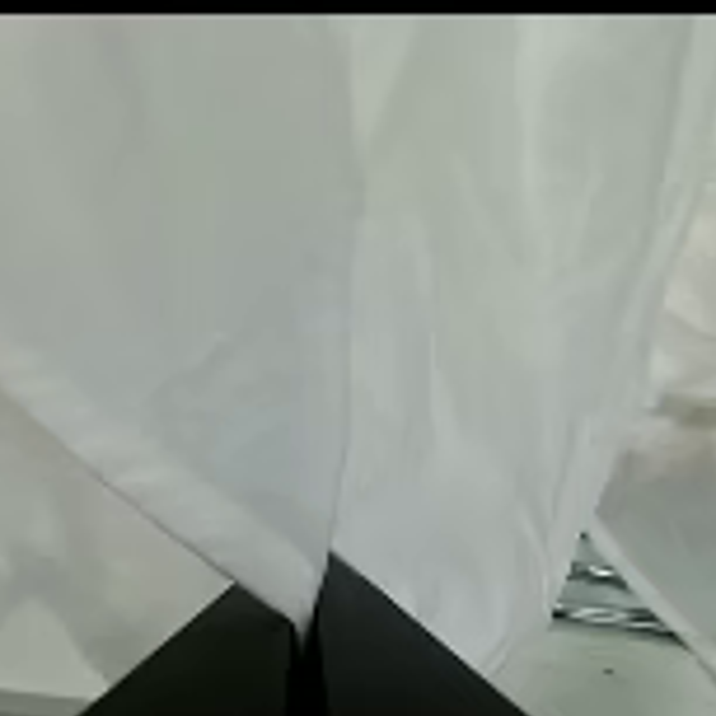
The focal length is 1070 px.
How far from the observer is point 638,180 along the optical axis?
393 mm

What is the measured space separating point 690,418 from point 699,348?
0.060m

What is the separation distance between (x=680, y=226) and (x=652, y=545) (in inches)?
5.92

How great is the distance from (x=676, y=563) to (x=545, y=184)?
0.633 feet

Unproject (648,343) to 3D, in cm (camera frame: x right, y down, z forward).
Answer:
(10.9, -0.5, 41.4)

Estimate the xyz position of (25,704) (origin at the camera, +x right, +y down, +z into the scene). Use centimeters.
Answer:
(-15.5, 16.2, 48.2)

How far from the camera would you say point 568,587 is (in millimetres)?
479

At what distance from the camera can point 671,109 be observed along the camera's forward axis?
389mm

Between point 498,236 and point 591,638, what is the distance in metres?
0.205

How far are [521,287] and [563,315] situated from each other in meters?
0.021

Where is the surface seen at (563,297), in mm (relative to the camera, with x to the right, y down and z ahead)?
(74, -21, 394)

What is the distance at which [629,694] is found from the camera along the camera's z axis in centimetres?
48.5

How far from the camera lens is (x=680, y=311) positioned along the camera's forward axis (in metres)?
0.410

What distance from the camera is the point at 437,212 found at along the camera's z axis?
373 mm

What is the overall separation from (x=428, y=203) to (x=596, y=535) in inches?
7.34

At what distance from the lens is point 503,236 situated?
0.382 m

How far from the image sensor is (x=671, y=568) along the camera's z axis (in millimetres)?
478

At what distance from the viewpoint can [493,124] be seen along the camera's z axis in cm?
37.6
